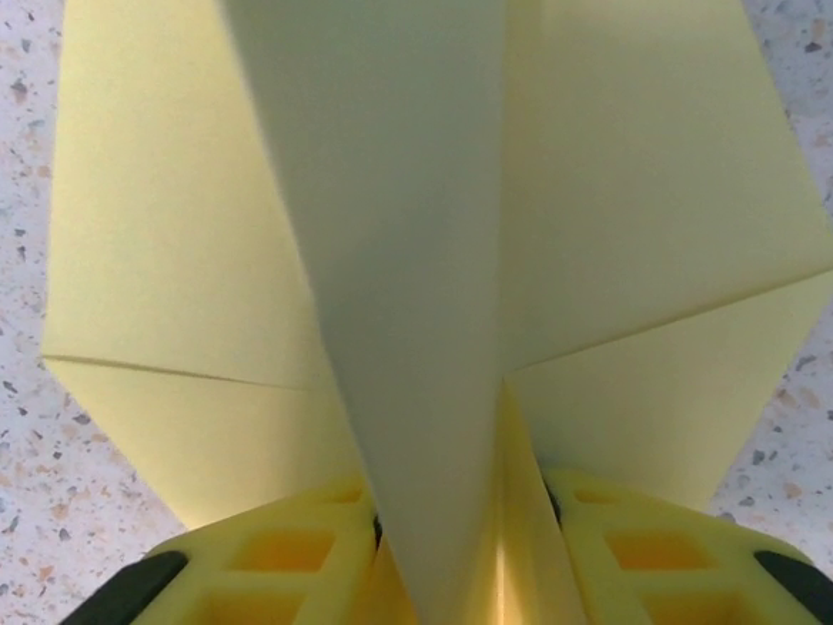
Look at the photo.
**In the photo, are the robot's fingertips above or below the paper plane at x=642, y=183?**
Below

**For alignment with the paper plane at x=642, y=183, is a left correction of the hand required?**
No

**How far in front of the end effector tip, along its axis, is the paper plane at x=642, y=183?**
About 1.5 cm

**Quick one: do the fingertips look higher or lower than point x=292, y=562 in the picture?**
Higher

